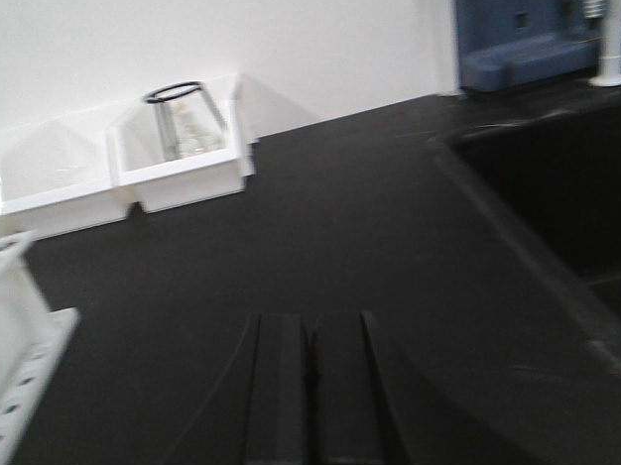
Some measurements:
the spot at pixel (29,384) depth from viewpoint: 14.9 inches
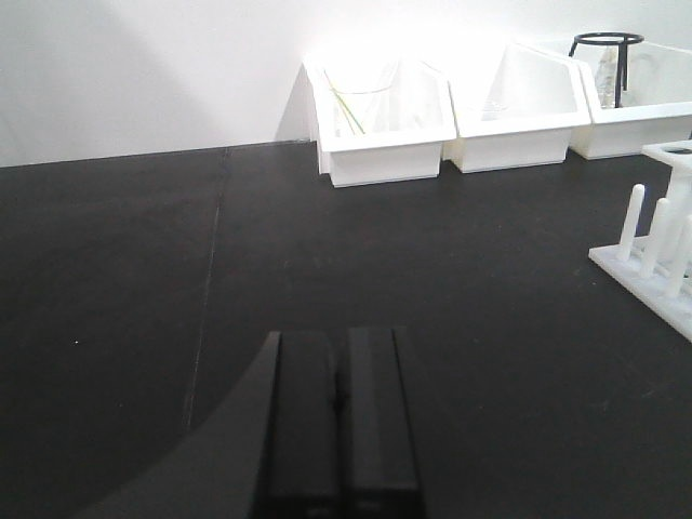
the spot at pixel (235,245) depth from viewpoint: 20.8 inches
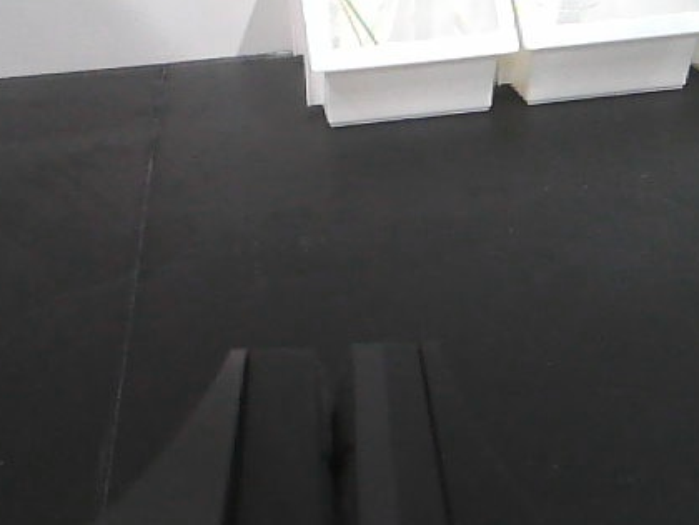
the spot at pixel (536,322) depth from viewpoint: 16.3 inches
